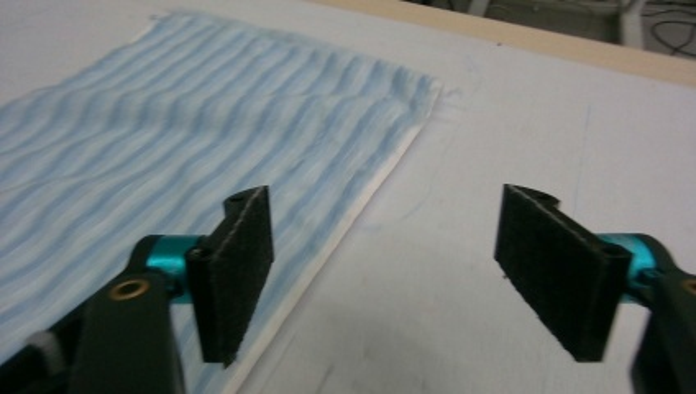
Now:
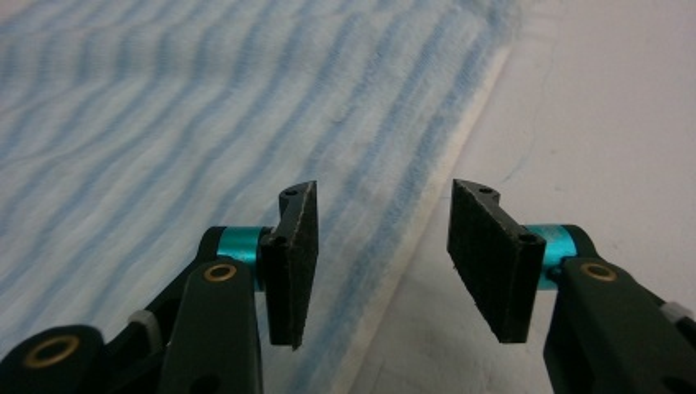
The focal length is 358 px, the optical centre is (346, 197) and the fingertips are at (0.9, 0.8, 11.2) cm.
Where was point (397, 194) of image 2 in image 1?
[322, 222]
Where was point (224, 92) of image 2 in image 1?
[213, 143]
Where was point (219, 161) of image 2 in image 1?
[202, 190]
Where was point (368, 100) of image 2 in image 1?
[315, 156]
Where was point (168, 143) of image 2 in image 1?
[167, 175]
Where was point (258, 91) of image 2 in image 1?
[238, 144]
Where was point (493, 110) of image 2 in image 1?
[401, 169]
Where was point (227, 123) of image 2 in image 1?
[212, 165]
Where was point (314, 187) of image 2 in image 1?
[264, 194]
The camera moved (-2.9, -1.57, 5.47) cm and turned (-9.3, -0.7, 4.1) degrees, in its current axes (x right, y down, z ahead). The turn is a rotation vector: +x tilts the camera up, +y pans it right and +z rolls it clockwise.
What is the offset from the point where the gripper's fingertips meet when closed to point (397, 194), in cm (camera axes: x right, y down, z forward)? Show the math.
Match in image 1: (322, 222)
Lens distortion: small
Without the rotation = (322, 222) rotated by (9.3, 0.7, -4.1) degrees = (326, 165)
Disparity in x = 326 − 397 = -71 px
Pixels from centre = 326 − 346 = -20 px
Depth = (focal length × move right − pixels from centre × move ahead) ÷ disparity = (358 × (-2.9) − (-20) × 5.47) ÷ (-71) = (-1038.2 − (-109.4)) ÷ (-71) = -928.8 ÷ (-71) = 13.1 cm
Right of the camera = (x − centre x) × depth ÷ focal length = (397 − 346) × 13.1 ÷ 358 = 1.9 cm
Down from the camera = (y − centre y) × depth ÷ focal length = (194 − 197) × 13.1 ÷ 358 = -0.1 cm
Offset = (right, down, depth) − fingertips = (1.9, -0.1, 13.1) − (0.9, 0.8, 11.2) = (1.0, -0.9, 1.9) cm
Would the fingertips close on that exact spot? no
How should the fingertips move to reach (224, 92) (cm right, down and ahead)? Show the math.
Match in image 1: (213, 143)
Lens distortion: small
Without the rotation = (213, 143) rotated by (9.3, 0.7, -4.1) degrees = (207, 92)
Disparity in x = 207 − 224 = -17 px
Pixels from centre = 207 − 346 = -139 px
Depth = (focal length × move right − pixels from centre × move ahead) ÷ disparity = (358 × (-2.9) − (-139) × 5.47) ÷ (-17) = (-1038.2 − (-760.33)) ÷ (-17) = -277.87 ÷ (-17) = 16.3 cm
Right of the camera = (x − centre x) × depth ÷ focal length = (224 − 346) × 16.3 ÷ 358 = -5.6 cm
Down from the camera = (y − centre y) × depth ÷ focal length = (92 − 197) × 16.3 ÷ 358 = -4.8 cm
Offset = (right, down, depth) − fingertips = (-5.6, -4.8, 16.3) − (0.9, 0.8, 11.2) = (-6.5, -5.6, 5.1) cm
Would the fingertips close on that exact spot? no
